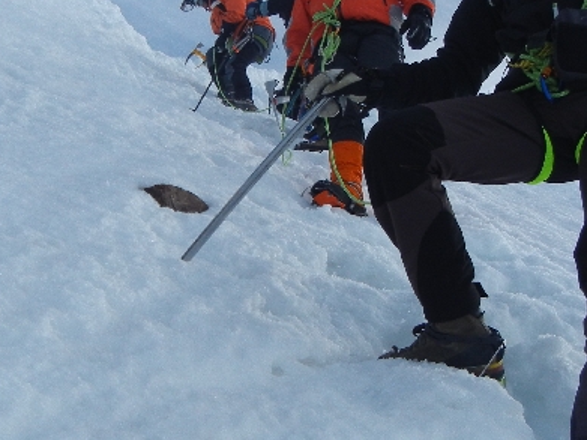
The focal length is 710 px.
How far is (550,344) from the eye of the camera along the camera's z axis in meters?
2.87

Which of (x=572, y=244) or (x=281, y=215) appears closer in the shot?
(x=281, y=215)

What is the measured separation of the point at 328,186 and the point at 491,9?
5.90 ft

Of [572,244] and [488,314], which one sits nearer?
[488,314]

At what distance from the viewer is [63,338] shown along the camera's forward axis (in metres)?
2.18

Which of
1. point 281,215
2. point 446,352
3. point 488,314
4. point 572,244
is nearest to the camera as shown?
point 446,352

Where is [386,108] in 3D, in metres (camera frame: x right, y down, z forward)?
(0.42, -0.51, 3.43)

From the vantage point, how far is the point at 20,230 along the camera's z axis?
9.33 feet

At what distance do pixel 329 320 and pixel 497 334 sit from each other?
0.65 m

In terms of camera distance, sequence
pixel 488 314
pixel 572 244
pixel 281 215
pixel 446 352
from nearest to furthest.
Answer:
pixel 446 352, pixel 488 314, pixel 281 215, pixel 572 244

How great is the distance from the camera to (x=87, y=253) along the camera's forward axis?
2.80m

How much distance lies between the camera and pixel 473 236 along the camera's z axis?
4.56 m

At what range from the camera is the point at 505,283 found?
3892 millimetres

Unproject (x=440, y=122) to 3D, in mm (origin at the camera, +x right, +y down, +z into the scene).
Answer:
(553, -369, 2846)

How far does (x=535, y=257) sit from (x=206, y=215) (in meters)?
2.00

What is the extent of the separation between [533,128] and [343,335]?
109cm

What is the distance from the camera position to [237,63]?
1122cm

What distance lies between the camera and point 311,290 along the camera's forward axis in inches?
124

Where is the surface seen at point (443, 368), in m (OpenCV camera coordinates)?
(0.50, 0.51, 2.47)

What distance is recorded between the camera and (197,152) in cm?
537

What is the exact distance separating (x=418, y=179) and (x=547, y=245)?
110 inches

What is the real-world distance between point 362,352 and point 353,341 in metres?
0.06

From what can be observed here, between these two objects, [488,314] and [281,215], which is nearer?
[488,314]
